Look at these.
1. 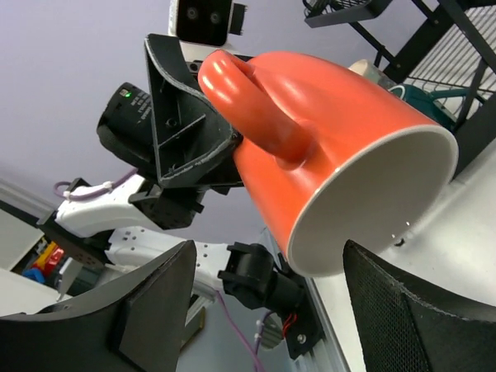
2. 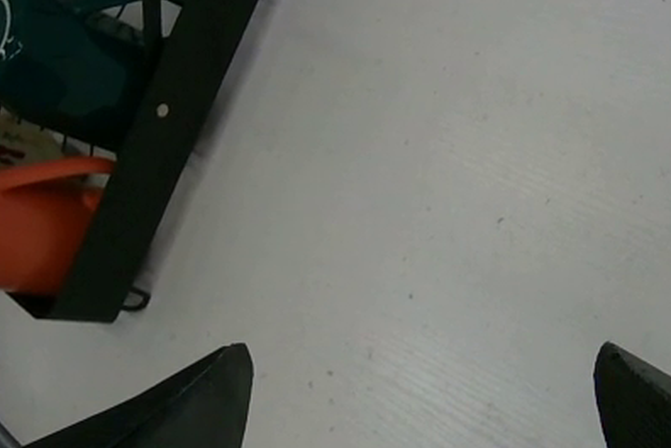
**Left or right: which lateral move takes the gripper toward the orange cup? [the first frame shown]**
right

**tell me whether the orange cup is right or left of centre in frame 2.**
left

